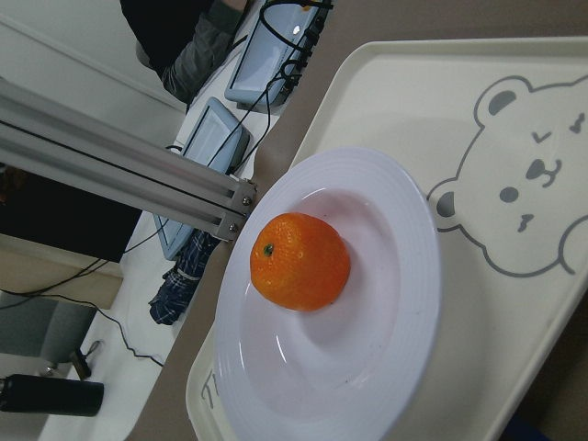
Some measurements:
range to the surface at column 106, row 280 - 42in
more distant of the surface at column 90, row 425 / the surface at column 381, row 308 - the surface at column 90, row 425
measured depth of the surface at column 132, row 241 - 45in
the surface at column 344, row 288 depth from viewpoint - 12in
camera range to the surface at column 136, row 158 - 15in
